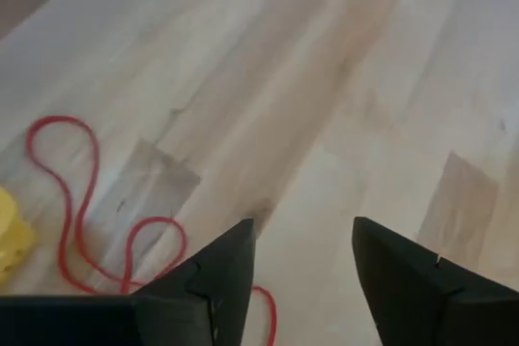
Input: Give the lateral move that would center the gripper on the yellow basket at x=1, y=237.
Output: 9.9 centimeters left, roughly.
